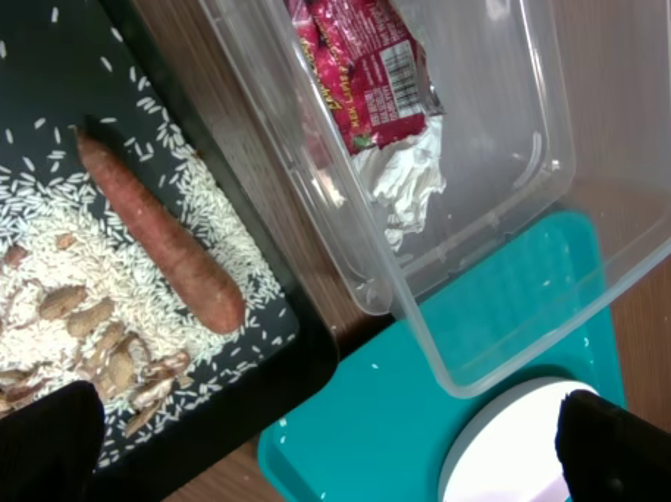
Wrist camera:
Could you say whether the carrot at (204, 286) or the teal tray at (354, 449) is closer to the end effector tips? Answer in a sentence.
Answer:
The carrot is the closer one.
